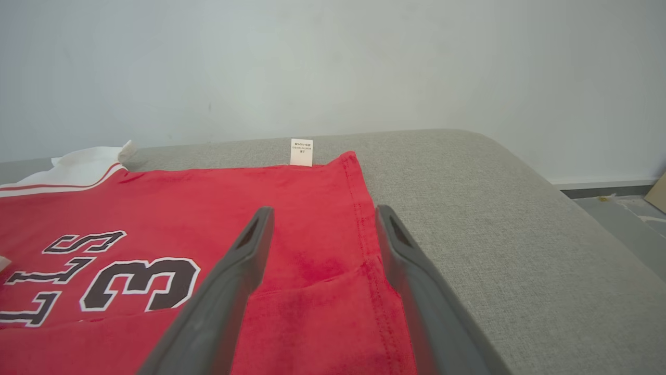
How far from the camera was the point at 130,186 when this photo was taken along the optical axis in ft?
0.889

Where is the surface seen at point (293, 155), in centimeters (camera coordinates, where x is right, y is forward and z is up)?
(-4.3, 28.9, 3.4)

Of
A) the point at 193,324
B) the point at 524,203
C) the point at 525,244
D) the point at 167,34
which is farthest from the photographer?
the point at 167,34

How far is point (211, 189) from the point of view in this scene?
0.873 ft

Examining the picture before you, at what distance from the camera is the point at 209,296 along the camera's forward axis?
6.7 cm

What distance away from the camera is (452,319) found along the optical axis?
0.061m

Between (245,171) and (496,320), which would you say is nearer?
(496,320)

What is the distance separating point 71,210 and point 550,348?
413 mm

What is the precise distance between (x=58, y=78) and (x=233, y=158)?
52.6cm

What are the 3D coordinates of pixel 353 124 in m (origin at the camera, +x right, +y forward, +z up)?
(0.051, 0.605, 0.147)

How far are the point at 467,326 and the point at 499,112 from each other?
679 millimetres

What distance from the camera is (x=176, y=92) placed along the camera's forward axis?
0.539 metres

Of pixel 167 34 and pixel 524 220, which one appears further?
pixel 167 34

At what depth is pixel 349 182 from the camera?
0.272 meters

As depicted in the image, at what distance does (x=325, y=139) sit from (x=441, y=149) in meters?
0.162

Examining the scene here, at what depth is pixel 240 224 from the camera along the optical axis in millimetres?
227

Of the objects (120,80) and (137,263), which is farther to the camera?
(120,80)

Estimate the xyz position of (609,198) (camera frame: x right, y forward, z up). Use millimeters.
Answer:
(933, 812, -42)

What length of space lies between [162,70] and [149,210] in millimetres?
406

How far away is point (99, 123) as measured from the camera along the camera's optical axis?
573 millimetres

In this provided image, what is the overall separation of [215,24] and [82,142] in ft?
1.521

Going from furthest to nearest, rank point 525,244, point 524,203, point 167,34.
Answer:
point 167,34 > point 524,203 > point 525,244

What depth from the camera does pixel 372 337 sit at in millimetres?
149
